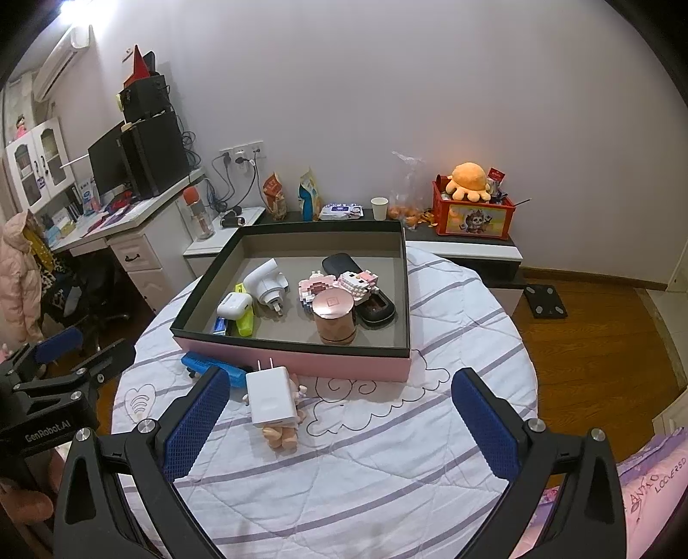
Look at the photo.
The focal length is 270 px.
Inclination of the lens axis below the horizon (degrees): 41
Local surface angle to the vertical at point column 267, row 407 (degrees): 82
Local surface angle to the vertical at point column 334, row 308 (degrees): 86
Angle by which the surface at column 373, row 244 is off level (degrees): 73
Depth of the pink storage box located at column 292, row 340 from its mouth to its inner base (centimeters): 5.3
